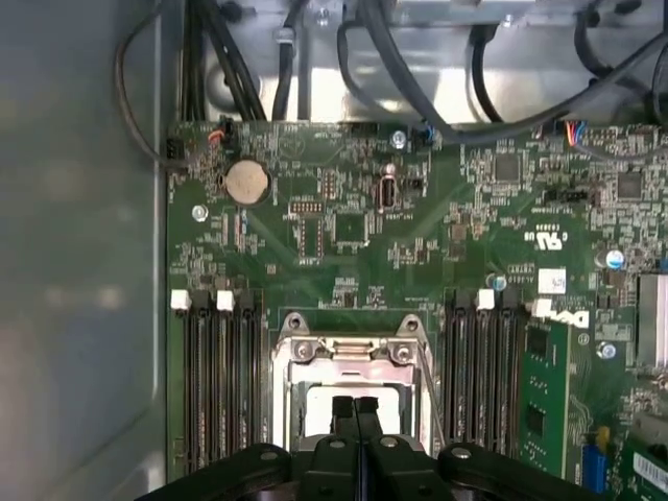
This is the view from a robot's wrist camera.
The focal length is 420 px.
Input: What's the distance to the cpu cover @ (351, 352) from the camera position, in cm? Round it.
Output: Approximately 19 cm
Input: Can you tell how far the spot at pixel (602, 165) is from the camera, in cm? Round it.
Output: Approximately 19 cm
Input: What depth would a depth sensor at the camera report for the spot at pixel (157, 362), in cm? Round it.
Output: Approximately 19 cm
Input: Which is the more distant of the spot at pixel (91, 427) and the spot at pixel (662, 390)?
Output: The spot at pixel (662, 390)
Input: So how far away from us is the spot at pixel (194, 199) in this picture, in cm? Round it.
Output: Approximately 20 cm
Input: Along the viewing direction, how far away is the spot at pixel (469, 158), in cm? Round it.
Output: Approximately 20 cm
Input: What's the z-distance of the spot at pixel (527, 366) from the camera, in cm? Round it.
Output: Approximately 18 cm
